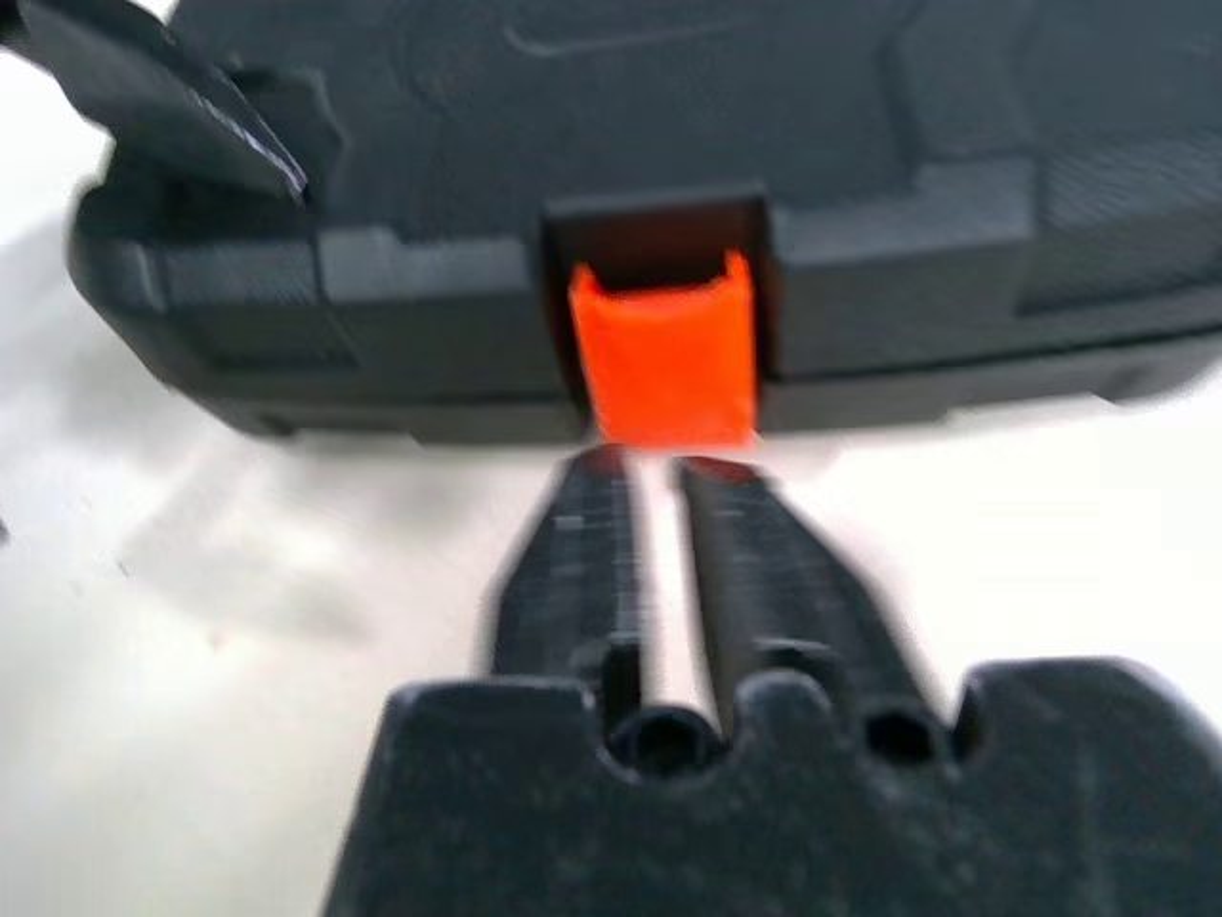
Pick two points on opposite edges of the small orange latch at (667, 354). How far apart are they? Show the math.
Actual size ≈ 3.0 cm
Edges: (583, 362), (753, 347)
Apparent size = √((753 − 583)² + (362 − 347)²) = 171 px
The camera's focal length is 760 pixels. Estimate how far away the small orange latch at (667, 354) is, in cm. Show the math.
Depth = focal length × actual size ÷ apparent size = 760 × 3.0 ÷ 171 = 13.3 cm
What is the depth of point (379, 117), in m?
0.147
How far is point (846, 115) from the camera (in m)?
0.127
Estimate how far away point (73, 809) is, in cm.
14.3
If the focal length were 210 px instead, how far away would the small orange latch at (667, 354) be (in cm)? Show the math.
Depth = focal length × actual size ÷ apparent size = 210 × 3.0 ÷ 171 = 3.7 cm
